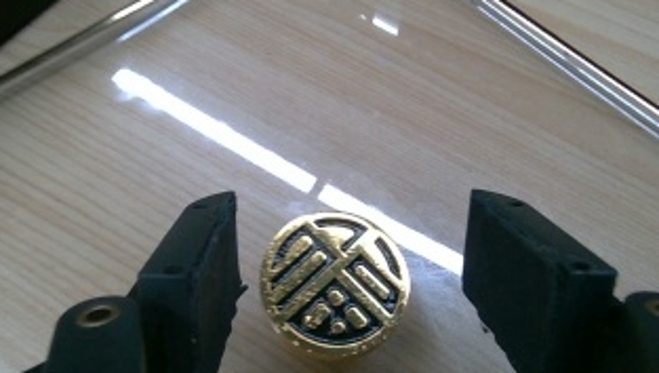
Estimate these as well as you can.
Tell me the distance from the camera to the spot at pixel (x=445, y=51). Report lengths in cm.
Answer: 17.2 cm.
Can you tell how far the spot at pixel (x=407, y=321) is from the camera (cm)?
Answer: 12.6 cm.
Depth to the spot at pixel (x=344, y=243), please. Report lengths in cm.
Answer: 12.5 cm.
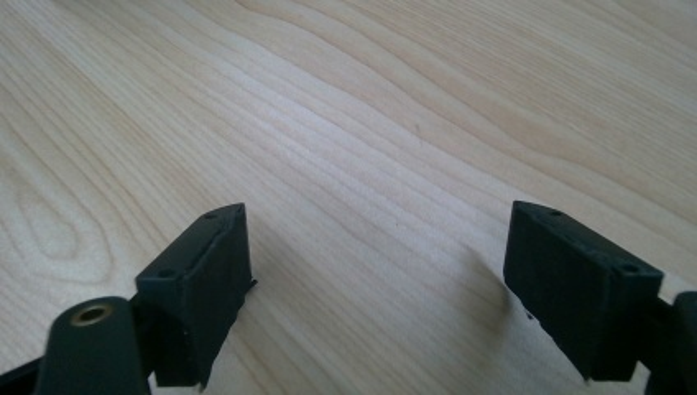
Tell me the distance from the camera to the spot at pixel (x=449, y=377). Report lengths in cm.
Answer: 9.6 cm.
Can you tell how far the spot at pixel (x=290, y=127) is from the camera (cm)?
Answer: 13.0 cm.
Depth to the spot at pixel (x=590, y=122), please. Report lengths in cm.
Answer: 13.8 cm.
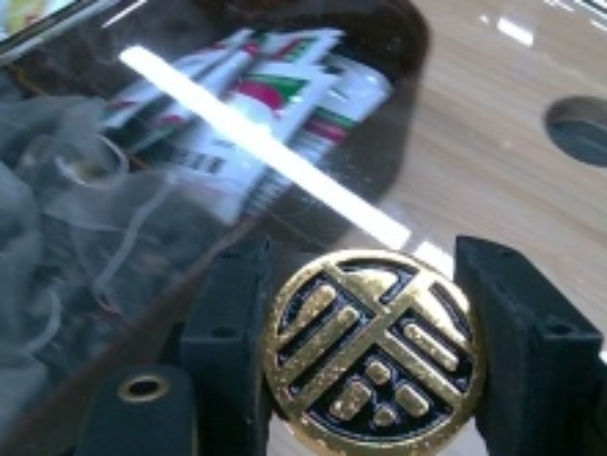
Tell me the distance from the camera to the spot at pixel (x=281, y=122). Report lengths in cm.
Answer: 22.0 cm.
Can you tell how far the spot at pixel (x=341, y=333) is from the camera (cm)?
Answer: 8.9 cm.
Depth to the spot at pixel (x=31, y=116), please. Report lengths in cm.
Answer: 20.8 cm.
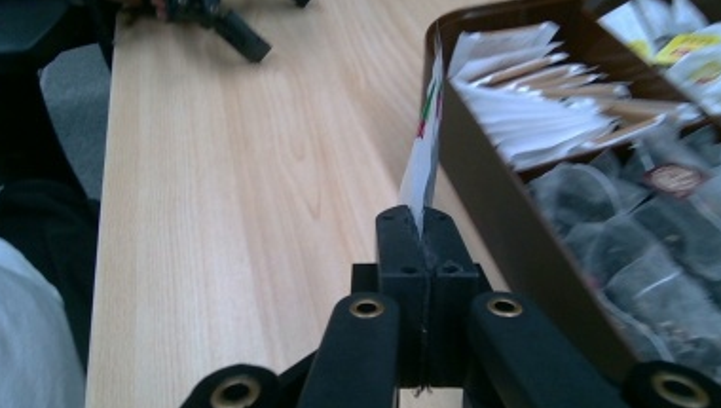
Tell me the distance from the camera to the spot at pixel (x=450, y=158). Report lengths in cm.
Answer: 24.7 cm.
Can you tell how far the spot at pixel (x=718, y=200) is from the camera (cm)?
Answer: 16.8 cm.
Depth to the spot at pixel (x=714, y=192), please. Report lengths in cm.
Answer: 16.9 cm.
